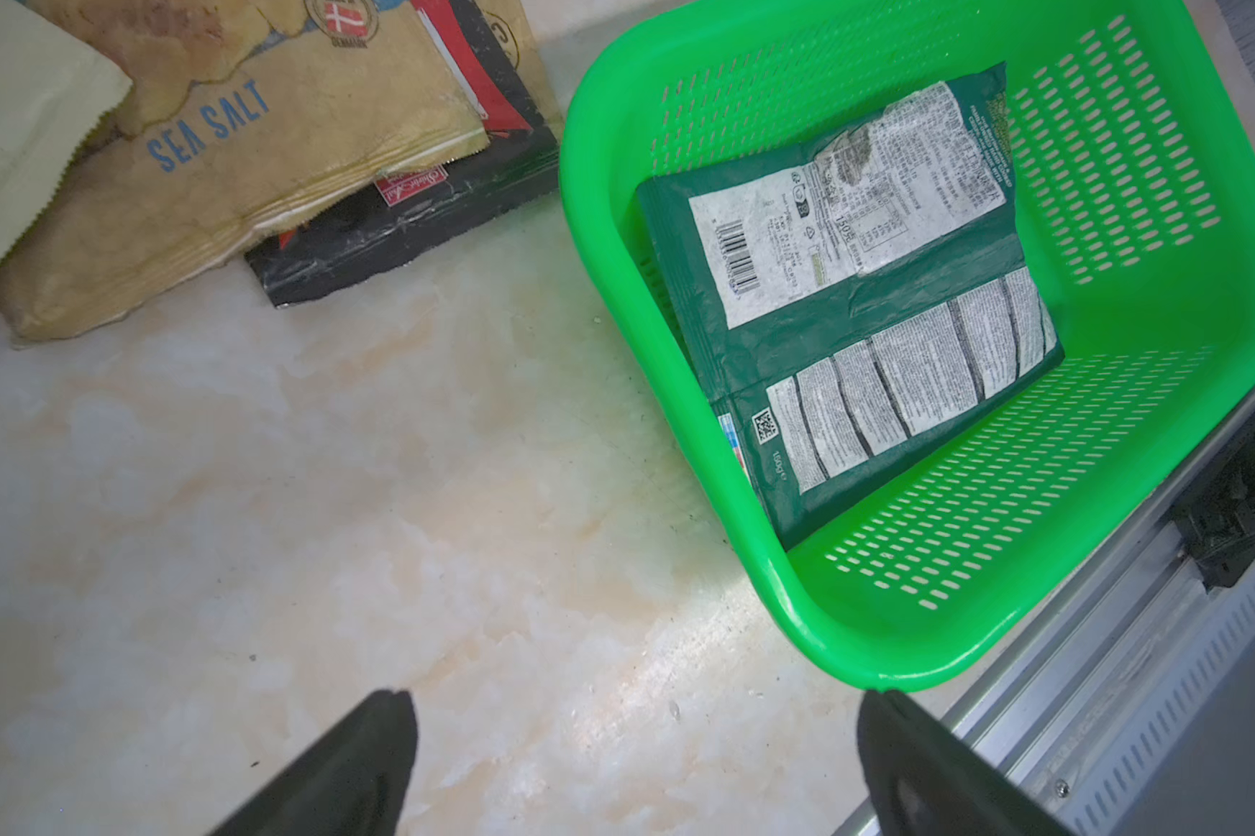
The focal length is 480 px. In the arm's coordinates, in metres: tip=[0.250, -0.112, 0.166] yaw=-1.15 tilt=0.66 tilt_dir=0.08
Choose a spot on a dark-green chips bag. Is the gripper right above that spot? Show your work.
Dark-green chips bag: at (856, 287)
Going straight down, the gripper lands at: (545, 581)
Offset right in the image ≈ 0.156 m
Offset up in the image ≈ 0.141 m
Image right, in the arm's axes = (cos(yaw), sin(yaw)) = (cos(-1.15), sin(-1.15)) = (0.408, -0.913)
Image up, in the arm's axes = (-sin(yaw), cos(yaw)) = (0.913, 0.408)
Move = offset right × image right + offset up × image up = 0.156 × (0.408, -0.913) + 0.141 × (0.913, 0.408) = (0.192, -0.085) m
Target = tip + move = (0.250, -0.112) + (0.192, -0.085) = (0.442, -0.197) m
Length of the move = √(0.192² + (-0.085)²) = 0.210 m
Lined up (within 0.02 m)? 0.210 ≥ 0.02, so no
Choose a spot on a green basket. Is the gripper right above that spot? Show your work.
Green basket: at (587, 198)
Going straight down, the gripper lands at: (545, 581)
Offset right in the image ≈ 0.003 m
Offset up in the image ≈ 0.136 m
Image right, in the arm's axes = (cos(yaw), sin(yaw)) = (cos(-1.15), sin(-1.15)) = (0.408, -0.913)
Image up, in the arm's axes = (-sin(yaw), cos(yaw)) = (0.913, 0.408)
Move = offset right × image right + offset up × image up = 0.003 × (0.408, -0.913) + 0.136 × (0.913, 0.408) = (0.125, 0.053) m
Target = tip + move = (0.250, -0.112) + (0.125, 0.053) = (0.375, -0.059) m
Length of the move = √(0.125² + 0.053²) = 0.136 m
Lined up (within 0.02 m)? 0.136 ≥ 0.02, so no
